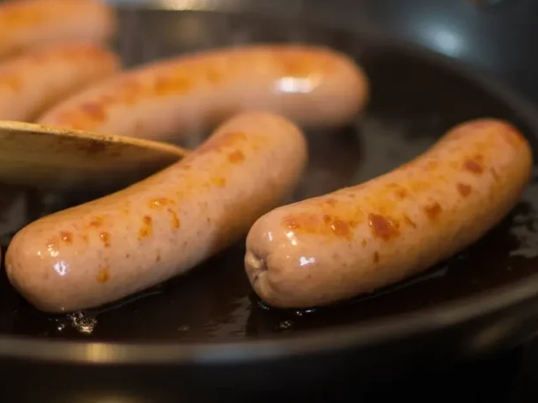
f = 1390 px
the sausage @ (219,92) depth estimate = 18.6 inches
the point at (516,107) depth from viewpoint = 19.4 inches
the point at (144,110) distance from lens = 18.1 inches
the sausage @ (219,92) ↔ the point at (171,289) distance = 3.4 inches
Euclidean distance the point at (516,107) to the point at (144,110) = 5.3 inches
